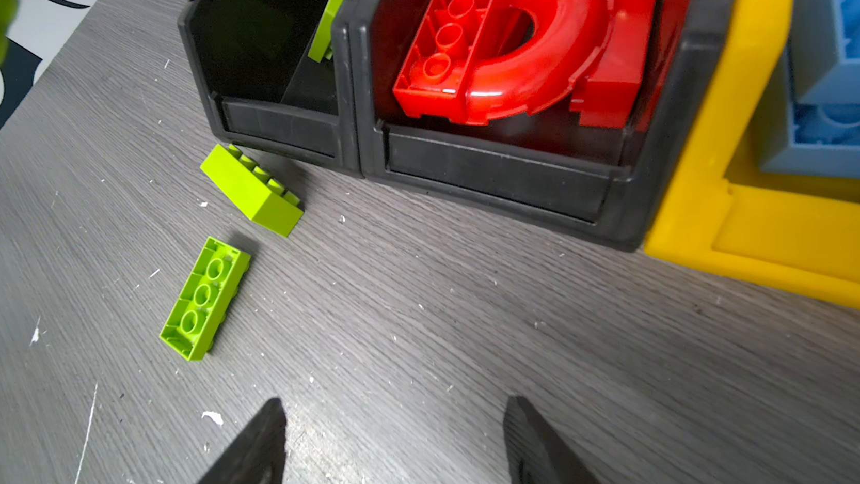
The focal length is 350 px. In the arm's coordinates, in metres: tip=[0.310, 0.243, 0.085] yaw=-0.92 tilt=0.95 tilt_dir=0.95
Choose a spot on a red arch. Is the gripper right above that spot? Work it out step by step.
Red arch: pixel (567, 10)
Going straight down, the gripper lands at: (456, 400)
Error right in the image ≈ 0.070 m
Error up in the image ≈ 0.140 m
Image right, in the arm's axes = (cos(yaw), sin(yaw)) = (cos(-0.92), sin(-0.92)) = (0.606, -0.796)
Image up, in the arm's axes = (-sin(yaw), cos(yaw)) = (0.796, 0.606)
Move = error right · image right + error up · image up = 0.070 · (0.606, -0.796) + 0.140 · (0.796, 0.606) = (0.154, 0.029) m
Target = tip + move = (0.310, 0.243) + (0.154, 0.029) = (0.464, 0.272) m
Length of the move = √(0.154² + 0.029²) = 0.157 m
Lined up (within 0.02 m)? 0.157 ≥ 0.02, so no
